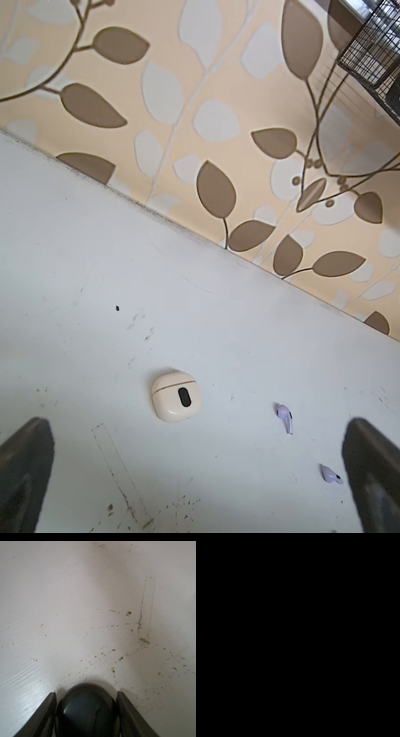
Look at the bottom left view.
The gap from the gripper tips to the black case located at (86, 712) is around 0.6 in.
